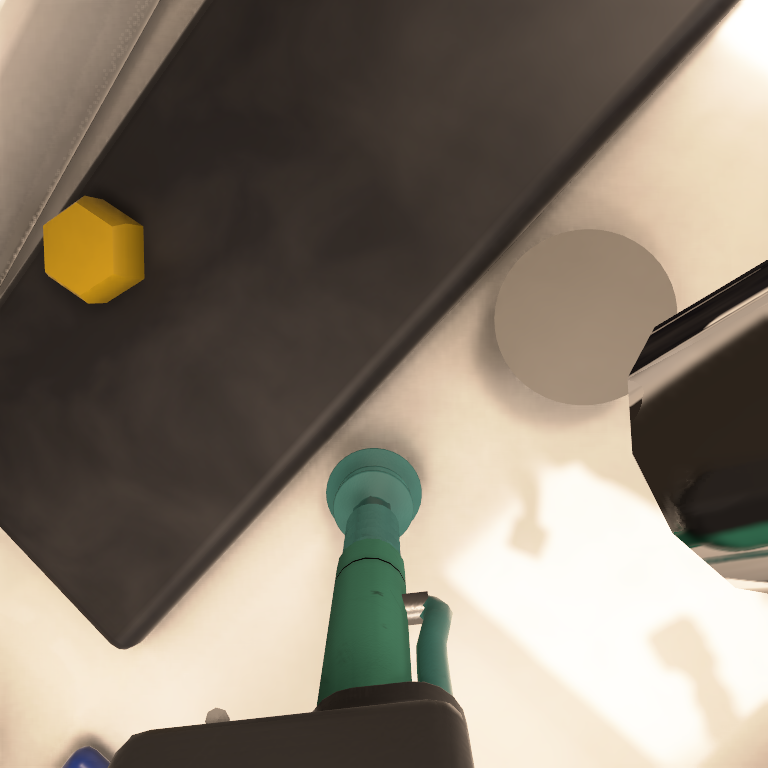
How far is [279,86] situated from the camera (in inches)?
8.37

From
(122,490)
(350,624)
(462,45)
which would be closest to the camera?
(350,624)

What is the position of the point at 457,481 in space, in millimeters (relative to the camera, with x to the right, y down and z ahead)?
(26, 35, 235)

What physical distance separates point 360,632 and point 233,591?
0.480 ft

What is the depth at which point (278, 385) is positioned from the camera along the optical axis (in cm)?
22.7

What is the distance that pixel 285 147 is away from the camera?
215mm

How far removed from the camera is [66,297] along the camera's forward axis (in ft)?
0.79

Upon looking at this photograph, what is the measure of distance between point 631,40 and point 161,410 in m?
0.19

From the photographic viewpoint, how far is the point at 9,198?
0.23 metres

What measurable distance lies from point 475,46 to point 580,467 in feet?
0.45

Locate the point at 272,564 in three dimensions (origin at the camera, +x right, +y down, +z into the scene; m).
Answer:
(-0.043, 0.070, 0.257)

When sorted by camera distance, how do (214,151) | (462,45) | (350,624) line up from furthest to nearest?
(214,151)
(462,45)
(350,624)

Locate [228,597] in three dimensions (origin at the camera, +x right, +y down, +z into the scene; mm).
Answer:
(-62, 85, 264)

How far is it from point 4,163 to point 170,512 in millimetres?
132

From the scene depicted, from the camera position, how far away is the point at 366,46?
0.20m

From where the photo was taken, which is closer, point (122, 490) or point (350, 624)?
point (350, 624)

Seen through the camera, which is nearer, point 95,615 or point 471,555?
point 471,555

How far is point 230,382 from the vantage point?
23.1 cm

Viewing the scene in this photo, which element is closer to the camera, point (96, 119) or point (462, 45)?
point (462, 45)

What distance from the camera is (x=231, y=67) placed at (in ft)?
0.71

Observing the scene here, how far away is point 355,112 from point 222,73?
0.05 metres

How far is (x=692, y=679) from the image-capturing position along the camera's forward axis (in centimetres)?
22.5
